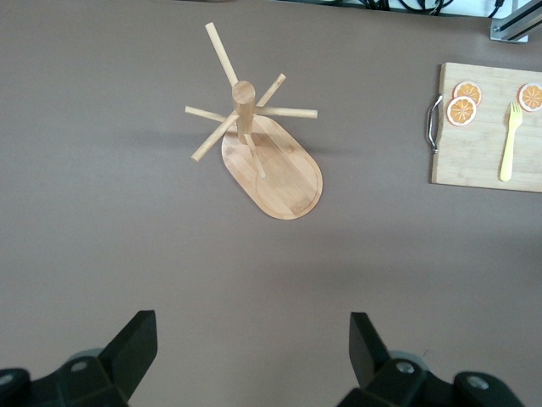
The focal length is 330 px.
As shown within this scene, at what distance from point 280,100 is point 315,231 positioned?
0.262m

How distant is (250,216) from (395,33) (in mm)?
460

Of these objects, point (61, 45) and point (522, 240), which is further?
point (522, 240)

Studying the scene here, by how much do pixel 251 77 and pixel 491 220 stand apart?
56.8 cm

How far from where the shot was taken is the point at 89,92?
597 millimetres

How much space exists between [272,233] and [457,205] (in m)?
0.384

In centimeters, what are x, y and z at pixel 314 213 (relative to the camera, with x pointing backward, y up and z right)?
(-64.2, -1.2, 8.0)

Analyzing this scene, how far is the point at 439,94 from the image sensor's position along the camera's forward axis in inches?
25.61

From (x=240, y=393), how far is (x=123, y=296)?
11.69 inches

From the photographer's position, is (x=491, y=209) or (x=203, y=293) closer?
(x=203, y=293)

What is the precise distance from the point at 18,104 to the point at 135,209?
278mm

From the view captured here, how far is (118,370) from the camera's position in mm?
116

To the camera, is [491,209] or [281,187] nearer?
[281,187]

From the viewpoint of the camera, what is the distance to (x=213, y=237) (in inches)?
24.71

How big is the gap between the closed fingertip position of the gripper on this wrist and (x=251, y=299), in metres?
0.490

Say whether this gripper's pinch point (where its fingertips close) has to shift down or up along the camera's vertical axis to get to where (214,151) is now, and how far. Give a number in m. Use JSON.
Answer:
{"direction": "up", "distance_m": 0.167}

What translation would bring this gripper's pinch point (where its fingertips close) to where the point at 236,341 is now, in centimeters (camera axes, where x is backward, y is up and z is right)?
(-47.6, -20.0, -6.2)

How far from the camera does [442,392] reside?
10.0cm

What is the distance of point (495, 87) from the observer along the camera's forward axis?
25.48 inches

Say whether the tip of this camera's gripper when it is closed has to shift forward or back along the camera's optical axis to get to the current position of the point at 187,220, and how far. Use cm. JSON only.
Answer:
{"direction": "forward", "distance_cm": 45.8}

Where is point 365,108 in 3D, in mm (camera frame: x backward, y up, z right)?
(-642, 192, 180)

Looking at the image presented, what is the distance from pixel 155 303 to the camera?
0.624 meters

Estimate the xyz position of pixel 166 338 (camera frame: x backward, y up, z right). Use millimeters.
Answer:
(-629, -253, -207)

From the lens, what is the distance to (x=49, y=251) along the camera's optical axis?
0.603 m

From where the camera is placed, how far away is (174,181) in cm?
61.6
